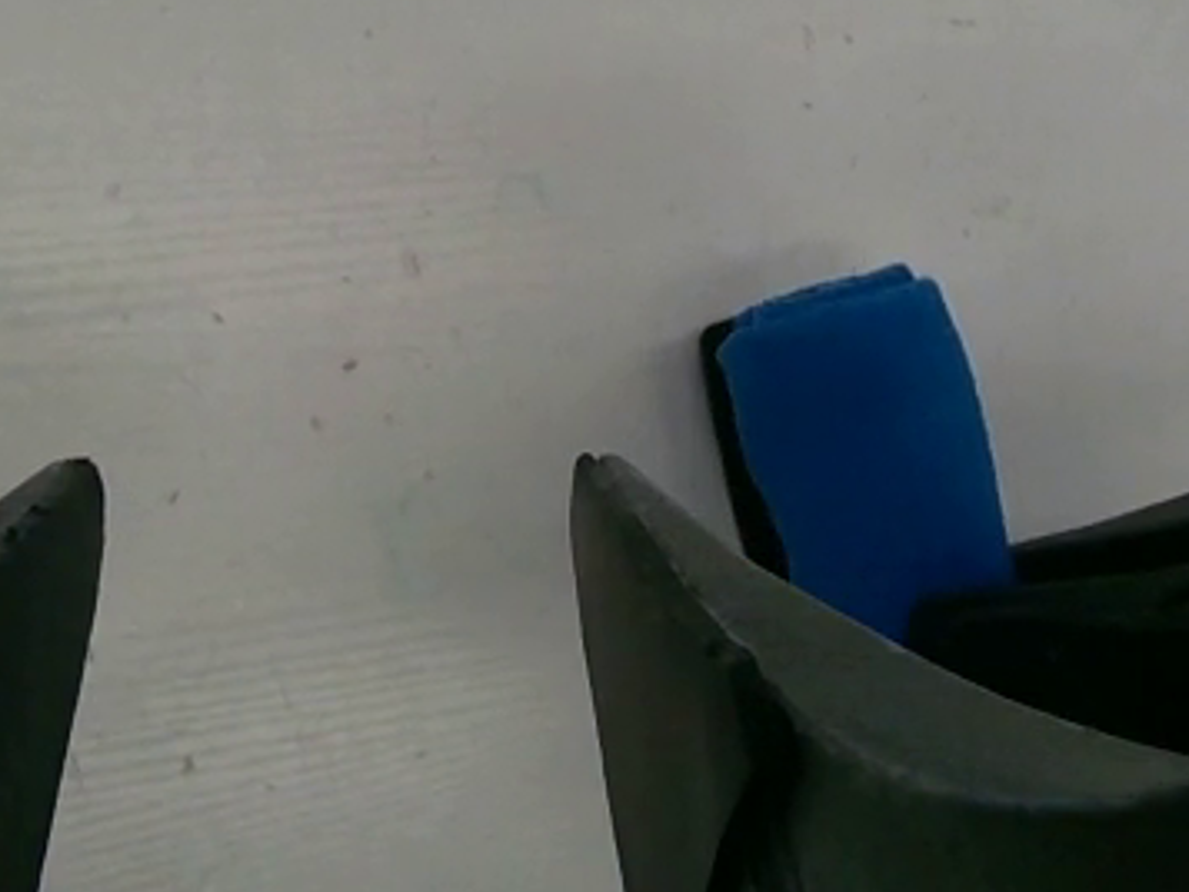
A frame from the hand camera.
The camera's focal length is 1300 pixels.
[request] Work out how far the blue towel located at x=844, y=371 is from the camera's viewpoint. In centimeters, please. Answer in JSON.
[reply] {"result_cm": 29.6}
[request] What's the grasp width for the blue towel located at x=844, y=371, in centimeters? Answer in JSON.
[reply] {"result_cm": 5.3}
